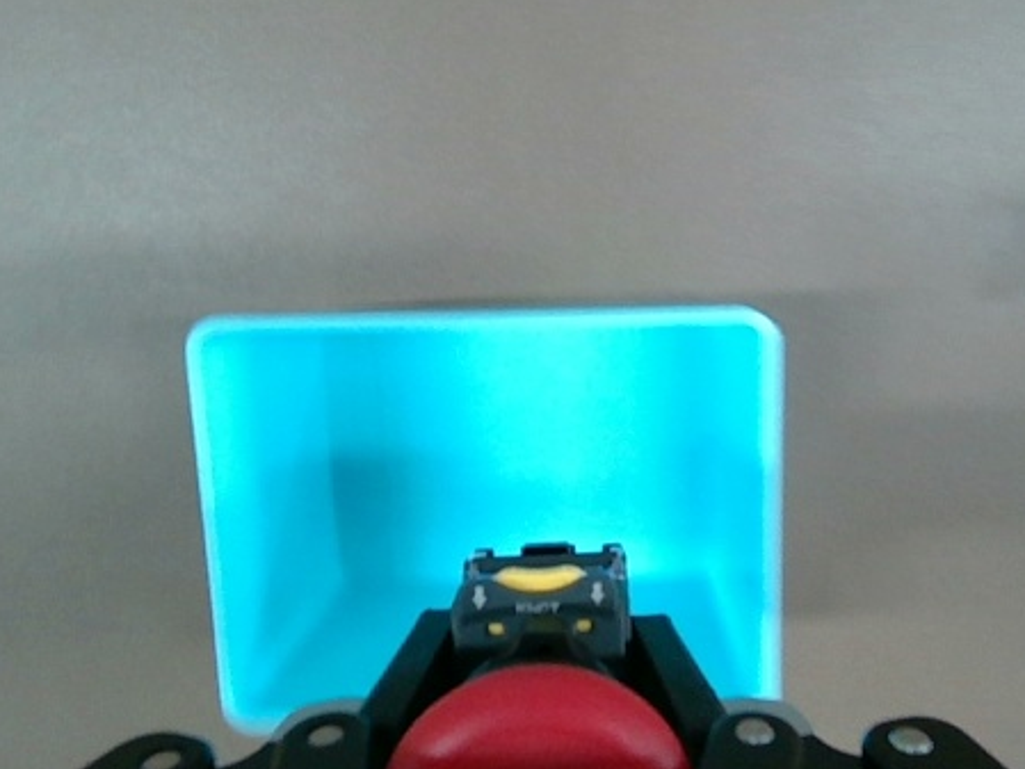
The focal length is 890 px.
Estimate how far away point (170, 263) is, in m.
0.278
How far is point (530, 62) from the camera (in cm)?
26.8
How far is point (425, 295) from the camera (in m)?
0.278
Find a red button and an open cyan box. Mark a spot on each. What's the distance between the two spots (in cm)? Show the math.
Red button: at (528, 767), depth ≈ 10.4 cm
Open cyan box: at (487, 452), depth ≈ 28.5 cm
Offset across the image ≈ 3.1 cm
Depth offset = 28.5 - 10.4 = 18.1 cm
Total distance = sqrt(offset across the image^2 + depth offset^2) = sqrt(3.1^2 + 18.1^2) = 18.4 cm
